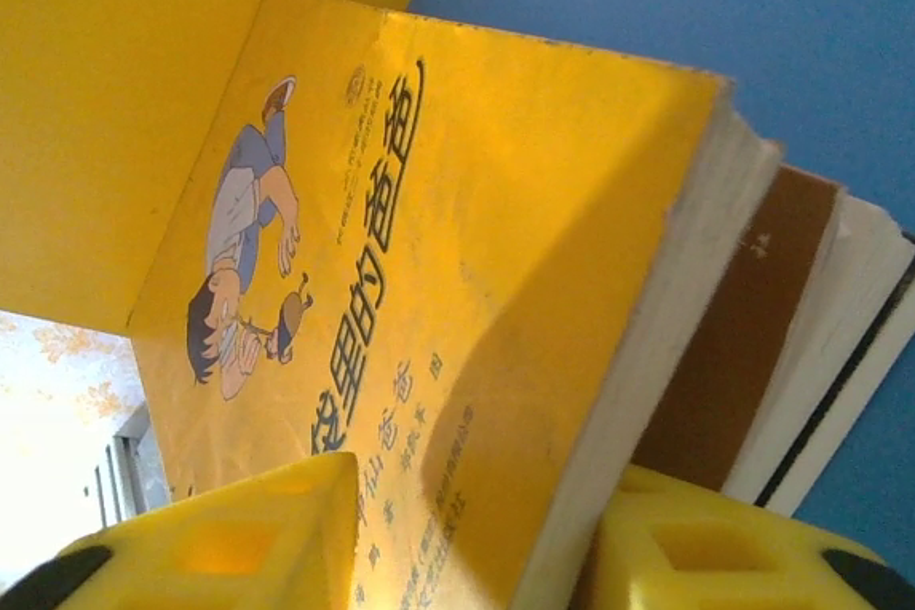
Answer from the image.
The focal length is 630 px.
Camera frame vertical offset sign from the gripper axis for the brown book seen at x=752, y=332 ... Up
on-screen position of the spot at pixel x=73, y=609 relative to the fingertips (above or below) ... Below
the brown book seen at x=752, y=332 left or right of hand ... Right
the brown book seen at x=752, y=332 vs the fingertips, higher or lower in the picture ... Higher
